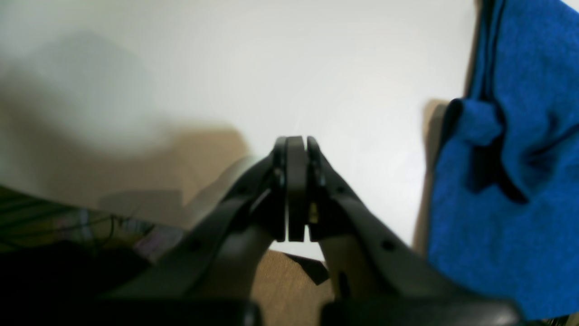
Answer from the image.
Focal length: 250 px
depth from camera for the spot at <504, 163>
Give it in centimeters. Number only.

14.9

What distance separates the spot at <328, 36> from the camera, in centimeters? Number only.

15.0

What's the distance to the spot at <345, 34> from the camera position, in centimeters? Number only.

15.0

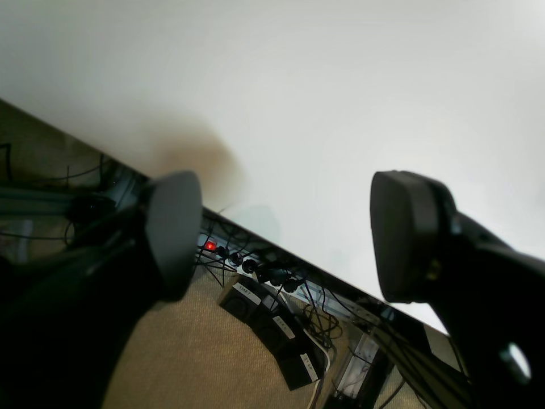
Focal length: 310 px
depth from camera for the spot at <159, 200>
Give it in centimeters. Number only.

8.2

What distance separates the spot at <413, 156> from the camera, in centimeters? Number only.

18.5

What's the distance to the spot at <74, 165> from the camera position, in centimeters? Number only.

82.6

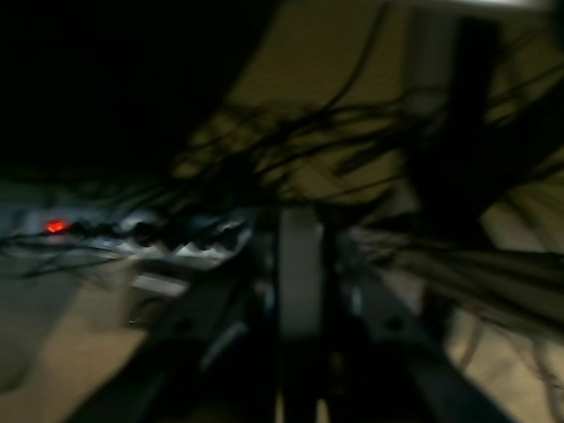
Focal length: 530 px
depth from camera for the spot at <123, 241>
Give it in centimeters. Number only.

73.5

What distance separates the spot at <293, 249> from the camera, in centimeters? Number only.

10.2

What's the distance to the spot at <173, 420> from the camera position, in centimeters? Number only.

6.9

